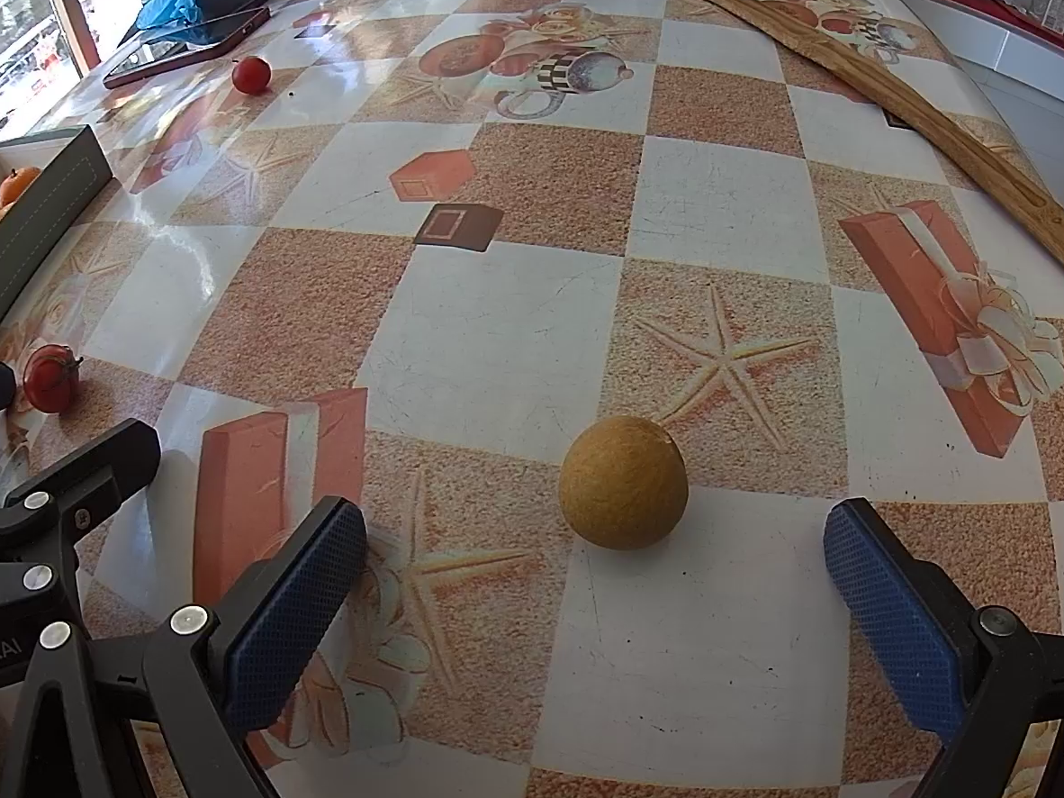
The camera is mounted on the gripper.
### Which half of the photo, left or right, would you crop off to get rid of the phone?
left

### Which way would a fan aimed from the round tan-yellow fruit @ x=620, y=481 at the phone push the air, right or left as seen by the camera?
left

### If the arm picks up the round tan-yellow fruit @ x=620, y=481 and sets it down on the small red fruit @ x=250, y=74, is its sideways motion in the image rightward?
no

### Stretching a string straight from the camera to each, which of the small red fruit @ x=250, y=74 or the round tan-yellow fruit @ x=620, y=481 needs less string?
the round tan-yellow fruit

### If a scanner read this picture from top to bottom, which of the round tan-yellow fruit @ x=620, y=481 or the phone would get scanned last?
the round tan-yellow fruit

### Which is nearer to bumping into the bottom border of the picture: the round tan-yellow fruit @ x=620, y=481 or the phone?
the round tan-yellow fruit

